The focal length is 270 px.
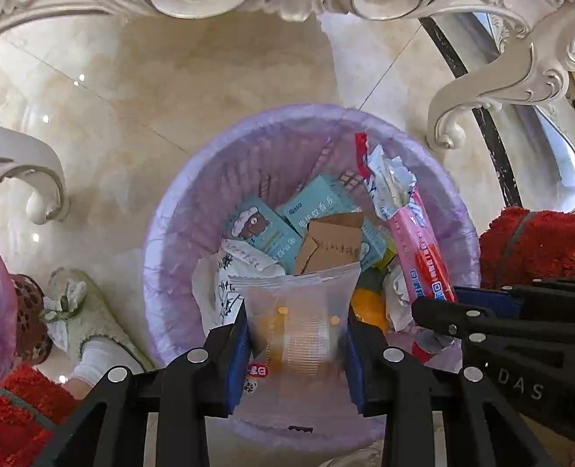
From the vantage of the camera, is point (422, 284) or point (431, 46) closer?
point (422, 284)

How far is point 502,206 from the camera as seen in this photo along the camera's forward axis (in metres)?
0.499

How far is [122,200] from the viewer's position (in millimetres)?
363

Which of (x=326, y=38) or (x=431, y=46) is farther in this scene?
(x=431, y=46)

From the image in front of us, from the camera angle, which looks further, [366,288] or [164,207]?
[366,288]

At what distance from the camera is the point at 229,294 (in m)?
0.210

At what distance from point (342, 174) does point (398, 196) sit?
2.96 inches

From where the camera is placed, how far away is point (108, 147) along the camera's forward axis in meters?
0.370

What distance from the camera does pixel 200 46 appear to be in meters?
0.429

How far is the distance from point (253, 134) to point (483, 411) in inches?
7.36

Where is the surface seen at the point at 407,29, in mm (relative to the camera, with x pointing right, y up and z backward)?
(337, 589, -554)

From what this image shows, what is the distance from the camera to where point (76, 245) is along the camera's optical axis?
337mm

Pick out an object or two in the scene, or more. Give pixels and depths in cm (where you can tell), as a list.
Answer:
- brown carton (332, 239): 17.4 cm
- pink wrapper (420, 245): 14.3 cm
- purple-lined trash bin (171, 237): 15.6 cm
- clear plastic snack wrapper (299, 307)

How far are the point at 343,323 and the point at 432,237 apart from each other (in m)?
0.087

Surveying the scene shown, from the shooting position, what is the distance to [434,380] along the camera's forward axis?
0.210 ft

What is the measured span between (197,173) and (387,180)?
116 mm

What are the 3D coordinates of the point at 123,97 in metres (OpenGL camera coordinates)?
(-0.302, 0.251, -0.387)

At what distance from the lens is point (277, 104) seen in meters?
0.432
